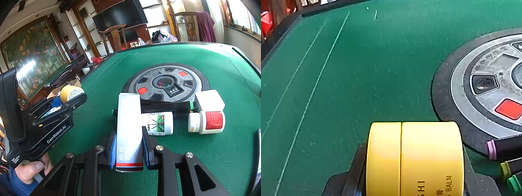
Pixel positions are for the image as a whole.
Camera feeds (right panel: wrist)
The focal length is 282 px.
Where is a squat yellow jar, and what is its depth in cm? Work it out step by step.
Location: (415, 177)
Edges: (363, 172), (464, 172)
Apparent span = 464 - 363 = 101 px
True span ≈ 3.2 cm
Distance = focal length * true span / apparent span = 282 * 3.2 / 101 = 8.9 cm
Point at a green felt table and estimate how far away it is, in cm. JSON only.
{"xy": [340, 80], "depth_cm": 34.7}
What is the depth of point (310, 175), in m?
0.227
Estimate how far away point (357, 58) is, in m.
0.387
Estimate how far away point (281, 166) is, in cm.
24.2
